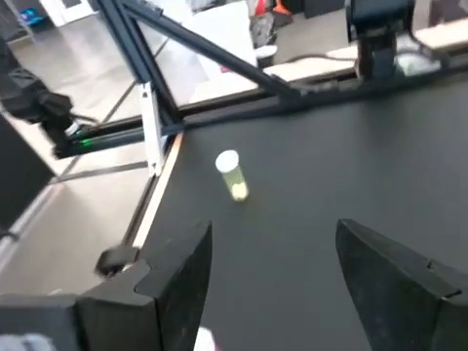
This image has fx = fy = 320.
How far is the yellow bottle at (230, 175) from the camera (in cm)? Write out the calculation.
Physical size ≈ 6.7 cm
Opposite edges: (224, 151), (238, 201)
Size in pixels = √((238 − 224)² + (201 − 151)²) = 52 px
Distance from the camera = focal length × physical size / size in pixels = 320 × 6.7 / 52 = 41.2 cm
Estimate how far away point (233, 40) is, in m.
2.104
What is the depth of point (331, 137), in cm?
44.0
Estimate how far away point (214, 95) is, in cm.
60.5
